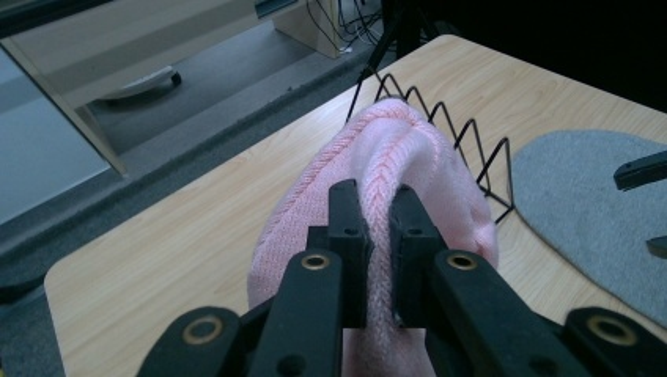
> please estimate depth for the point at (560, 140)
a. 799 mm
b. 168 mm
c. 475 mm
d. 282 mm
c.
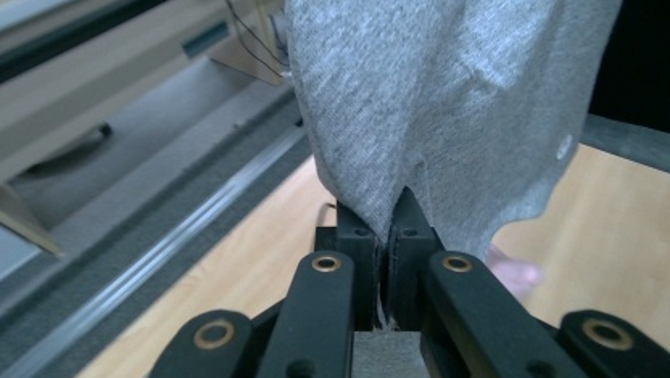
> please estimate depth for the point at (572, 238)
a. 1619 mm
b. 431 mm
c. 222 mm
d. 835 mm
b.
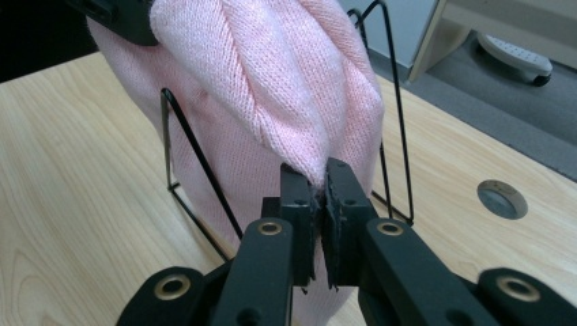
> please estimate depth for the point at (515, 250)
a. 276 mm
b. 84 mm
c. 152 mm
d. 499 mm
a.
